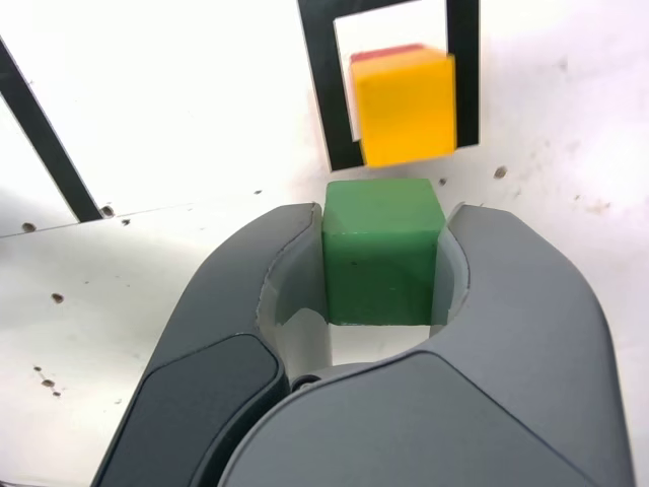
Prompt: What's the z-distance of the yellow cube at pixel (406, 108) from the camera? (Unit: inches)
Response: ~6.5 in.

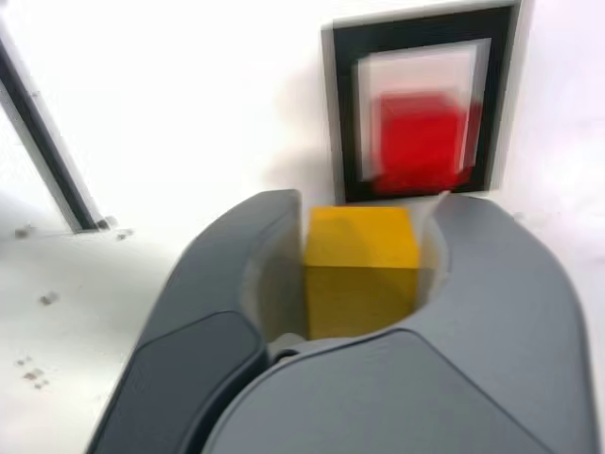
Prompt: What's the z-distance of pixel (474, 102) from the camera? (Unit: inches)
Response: ~8.1 in.

